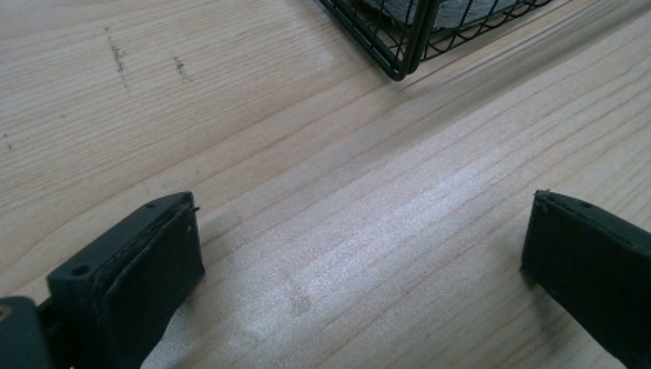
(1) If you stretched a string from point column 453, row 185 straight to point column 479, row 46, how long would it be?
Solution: 2.6 inches
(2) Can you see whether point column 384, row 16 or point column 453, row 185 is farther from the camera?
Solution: point column 384, row 16
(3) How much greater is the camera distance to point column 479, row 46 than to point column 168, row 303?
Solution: 2.6 inches
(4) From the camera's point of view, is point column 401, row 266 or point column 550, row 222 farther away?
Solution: point column 401, row 266
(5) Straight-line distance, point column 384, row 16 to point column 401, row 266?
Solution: 4.2 inches
